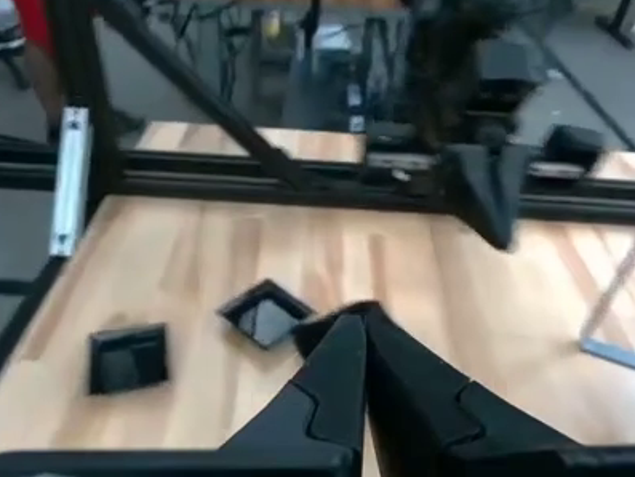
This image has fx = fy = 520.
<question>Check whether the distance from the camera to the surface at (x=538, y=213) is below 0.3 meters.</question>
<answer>no</answer>
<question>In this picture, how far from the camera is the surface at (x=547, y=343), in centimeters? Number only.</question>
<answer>46.0</answer>
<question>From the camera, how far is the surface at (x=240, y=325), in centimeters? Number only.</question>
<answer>44.6</answer>
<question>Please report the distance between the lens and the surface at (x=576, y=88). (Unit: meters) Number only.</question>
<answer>2.993</answer>
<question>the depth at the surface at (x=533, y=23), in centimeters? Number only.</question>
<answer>37.4</answer>
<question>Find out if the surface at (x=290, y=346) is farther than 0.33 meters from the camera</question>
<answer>yes</answer>
